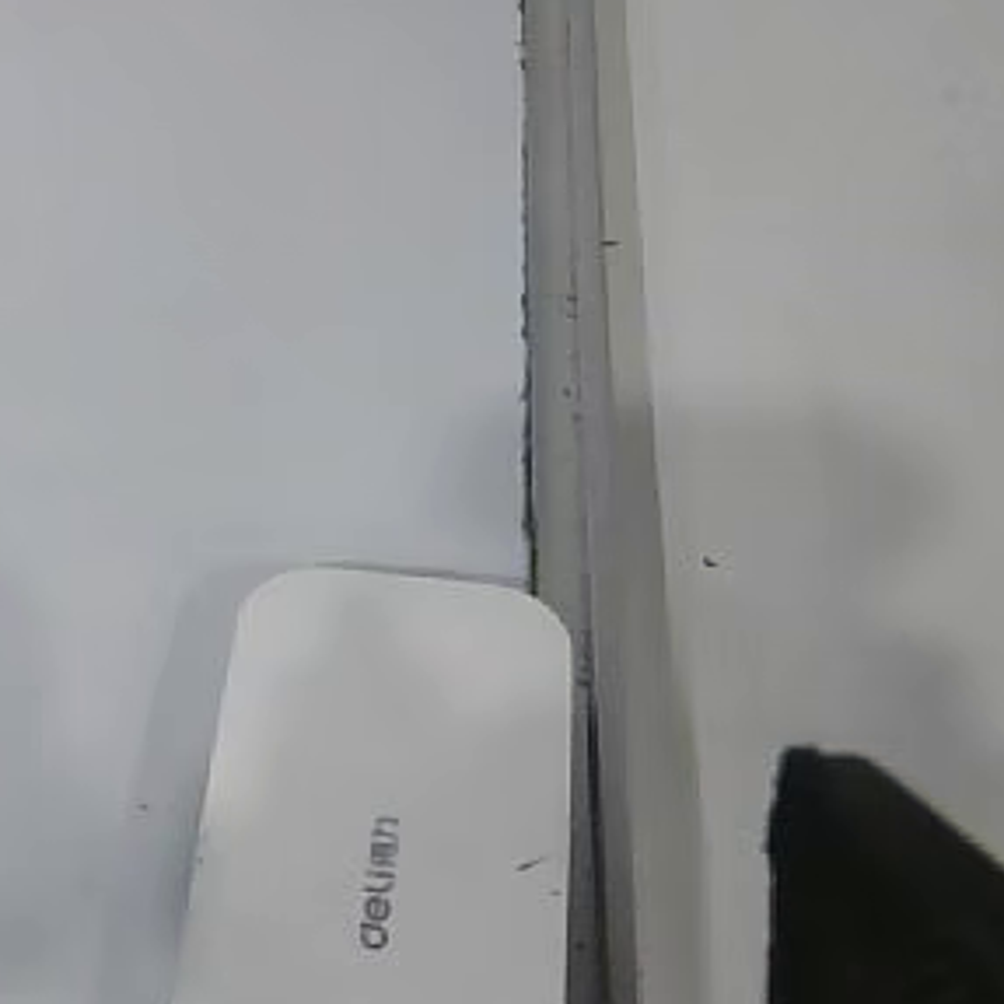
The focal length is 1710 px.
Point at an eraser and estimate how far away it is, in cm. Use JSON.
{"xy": [362, 960], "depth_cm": 28.2}
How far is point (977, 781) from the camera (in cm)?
34.5
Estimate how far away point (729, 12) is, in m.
0.475
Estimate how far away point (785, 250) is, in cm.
42.5
